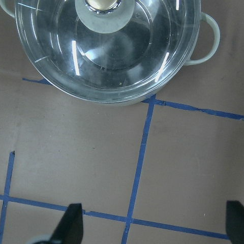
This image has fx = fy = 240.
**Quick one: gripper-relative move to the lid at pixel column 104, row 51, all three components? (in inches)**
2.6 inches to the left, 6.0 inches up, 10.5 inches forward

